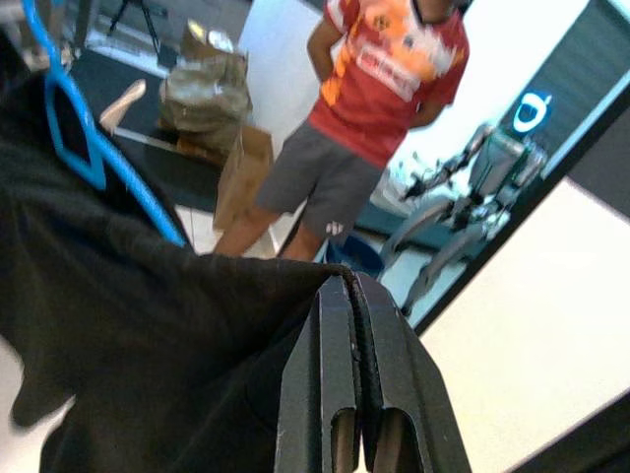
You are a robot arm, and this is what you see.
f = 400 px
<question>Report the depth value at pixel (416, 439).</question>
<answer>0.063 meters</answer>
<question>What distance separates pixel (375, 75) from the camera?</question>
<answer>1.199 meters</answer>
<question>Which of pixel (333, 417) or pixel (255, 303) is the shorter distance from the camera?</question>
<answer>Pixel (333, 417)</answer>
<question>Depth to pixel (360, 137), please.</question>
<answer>1.249 meters</answer>
